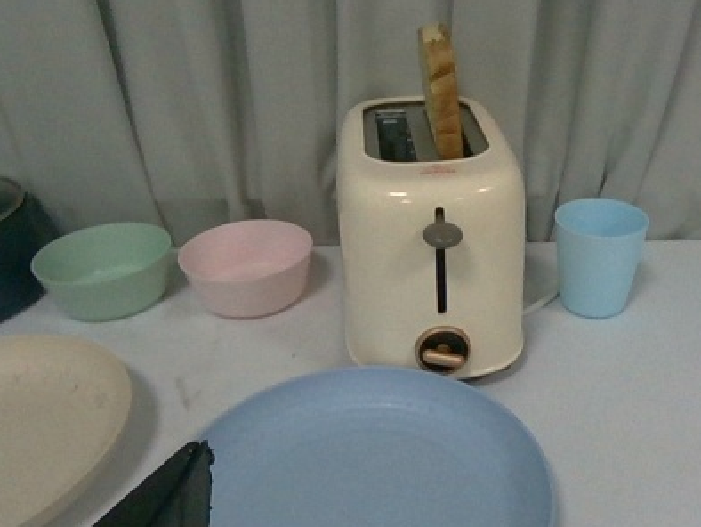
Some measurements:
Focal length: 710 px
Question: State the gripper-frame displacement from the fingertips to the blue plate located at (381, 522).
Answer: 1.1 inches left, 10.0 inches down, 8.3 inches forward

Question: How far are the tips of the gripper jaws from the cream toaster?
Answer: 13.8 inches

